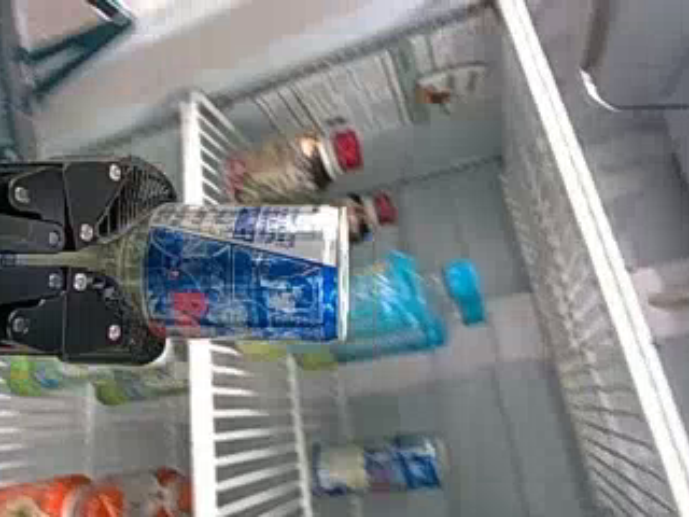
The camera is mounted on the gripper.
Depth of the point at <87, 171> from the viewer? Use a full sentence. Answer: Measured from the camera, the point at <87, 171> is 138 mm away.
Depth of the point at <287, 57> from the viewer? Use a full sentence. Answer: Measured from the camera, the point at <287, 57> is 426 mm away.
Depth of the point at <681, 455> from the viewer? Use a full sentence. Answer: Measured from the camera, the point at <681, 455> is 243 mm away.
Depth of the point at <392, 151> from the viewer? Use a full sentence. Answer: Measured from the camera, the point at <392, 151> is 606 mm away.
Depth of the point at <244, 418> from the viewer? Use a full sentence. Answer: Measured from the camera, the point at <244, 418> is 413 mm away.
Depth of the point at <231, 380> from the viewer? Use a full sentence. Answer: Measured from the camera, the point at <231, 380> is 400 mm away.
